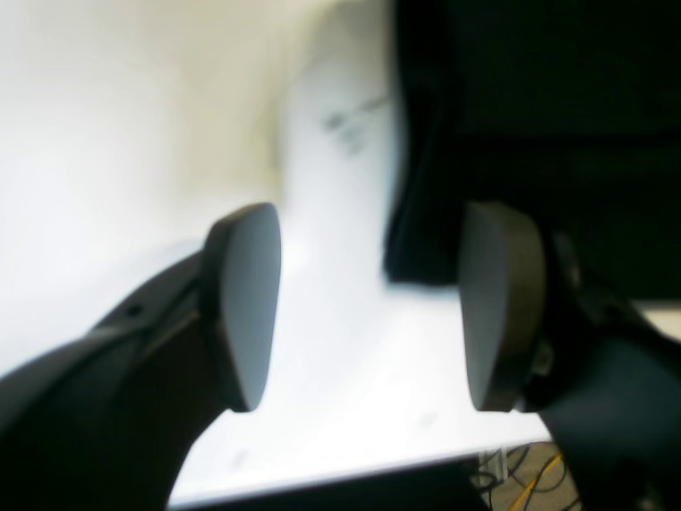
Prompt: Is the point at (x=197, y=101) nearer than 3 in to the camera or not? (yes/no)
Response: No

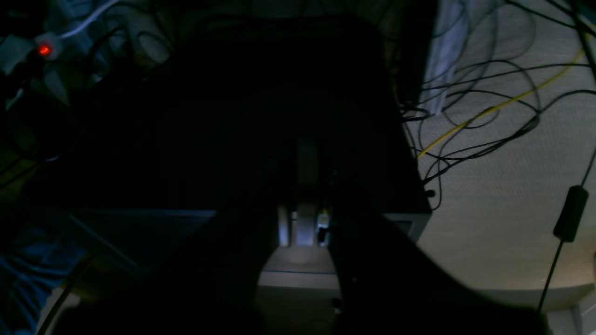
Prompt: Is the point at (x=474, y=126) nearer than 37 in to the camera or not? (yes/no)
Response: Yes

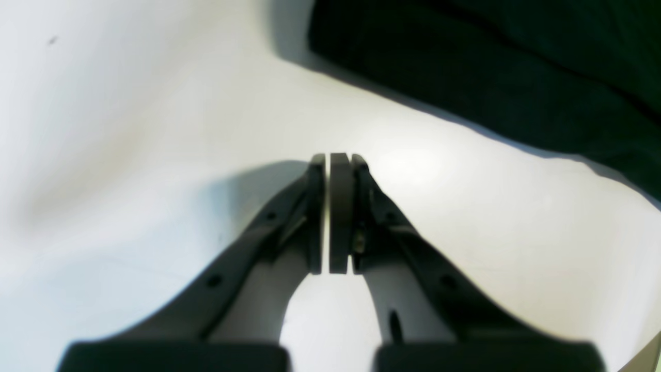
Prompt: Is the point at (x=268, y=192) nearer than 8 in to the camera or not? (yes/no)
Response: Yes

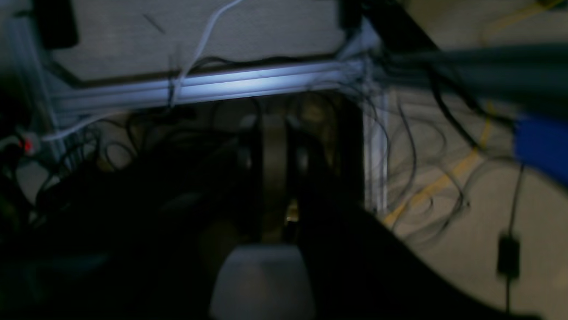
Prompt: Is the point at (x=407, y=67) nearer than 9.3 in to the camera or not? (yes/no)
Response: No

